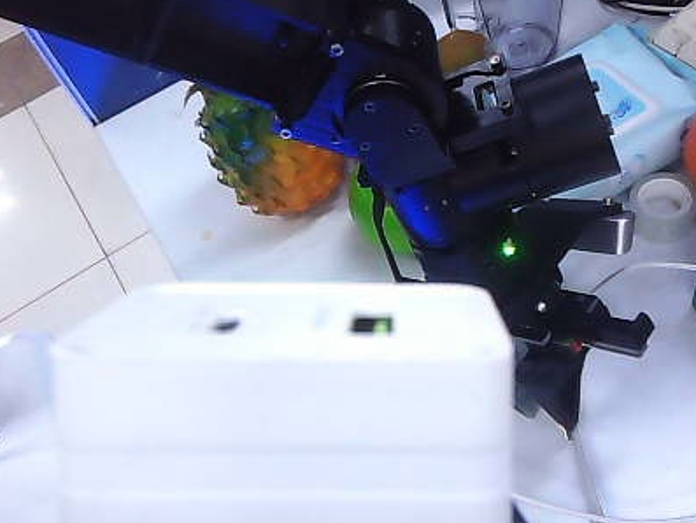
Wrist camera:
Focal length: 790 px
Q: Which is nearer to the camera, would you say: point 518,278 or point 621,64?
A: point 518,278
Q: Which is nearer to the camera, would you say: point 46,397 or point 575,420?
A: point 575,420
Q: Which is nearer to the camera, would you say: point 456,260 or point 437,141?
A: point 437,141
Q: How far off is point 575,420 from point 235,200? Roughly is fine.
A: 33 cm
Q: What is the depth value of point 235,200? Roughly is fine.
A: 66 cm
